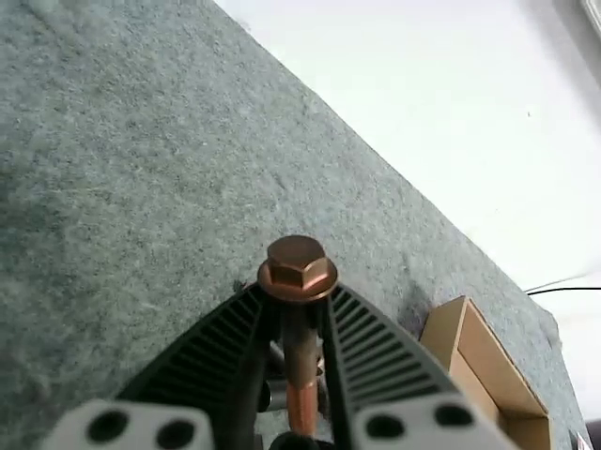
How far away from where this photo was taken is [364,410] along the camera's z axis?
7.6cm

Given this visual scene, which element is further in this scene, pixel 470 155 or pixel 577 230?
pixel 577 230

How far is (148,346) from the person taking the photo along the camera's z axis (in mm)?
211

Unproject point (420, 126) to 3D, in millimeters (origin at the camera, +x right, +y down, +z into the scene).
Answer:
(137, -116, 490)

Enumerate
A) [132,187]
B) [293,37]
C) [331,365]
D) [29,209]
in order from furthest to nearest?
[293,37]
[132,187]
[29,209]
[331,365]

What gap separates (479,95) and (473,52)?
2.01 inches

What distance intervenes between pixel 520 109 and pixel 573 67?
0.204ft

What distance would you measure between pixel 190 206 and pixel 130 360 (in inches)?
4.22

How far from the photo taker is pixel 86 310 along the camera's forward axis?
197 millimetres

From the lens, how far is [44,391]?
17.0cm

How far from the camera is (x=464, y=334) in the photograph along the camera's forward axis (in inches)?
16.53

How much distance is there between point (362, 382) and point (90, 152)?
215mm

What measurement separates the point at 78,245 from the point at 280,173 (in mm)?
197

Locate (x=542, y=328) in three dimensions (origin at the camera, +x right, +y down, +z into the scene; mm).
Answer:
(431, 182, 760)

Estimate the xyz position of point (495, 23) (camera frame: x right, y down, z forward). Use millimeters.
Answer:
(188, -196, 411)

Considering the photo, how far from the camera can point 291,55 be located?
0.433 m

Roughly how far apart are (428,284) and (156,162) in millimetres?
346

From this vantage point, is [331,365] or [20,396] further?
[20,396]

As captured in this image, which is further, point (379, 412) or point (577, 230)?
point (577, 230)

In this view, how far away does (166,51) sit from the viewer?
33.6 centimetres

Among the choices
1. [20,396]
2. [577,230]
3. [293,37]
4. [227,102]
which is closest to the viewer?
[20,396]

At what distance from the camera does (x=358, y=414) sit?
75 millimetres

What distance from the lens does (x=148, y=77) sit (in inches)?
12.06
